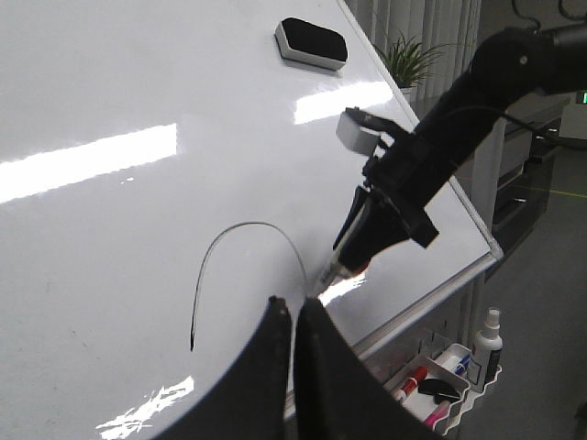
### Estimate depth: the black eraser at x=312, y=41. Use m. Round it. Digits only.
0.66

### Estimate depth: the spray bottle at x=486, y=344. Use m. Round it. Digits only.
0.68

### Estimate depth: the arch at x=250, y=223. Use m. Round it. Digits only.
0.49

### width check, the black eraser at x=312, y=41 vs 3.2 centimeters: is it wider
yes

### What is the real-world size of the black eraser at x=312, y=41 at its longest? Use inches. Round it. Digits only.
5

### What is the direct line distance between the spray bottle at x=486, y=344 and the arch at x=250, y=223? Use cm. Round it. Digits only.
43

